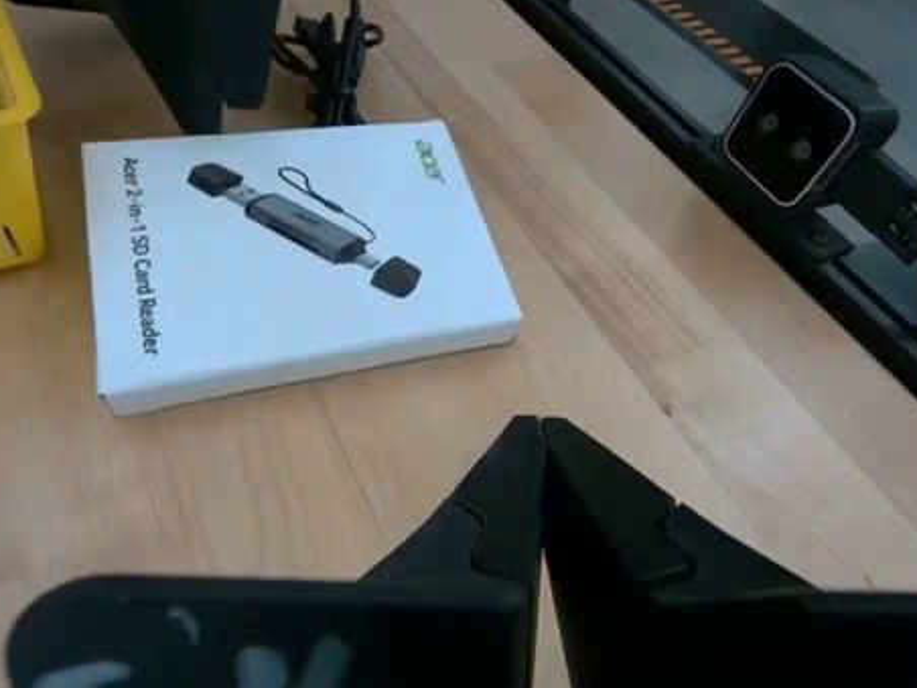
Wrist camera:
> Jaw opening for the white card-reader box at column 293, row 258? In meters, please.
0.115
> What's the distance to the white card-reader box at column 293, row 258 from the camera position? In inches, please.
7.6
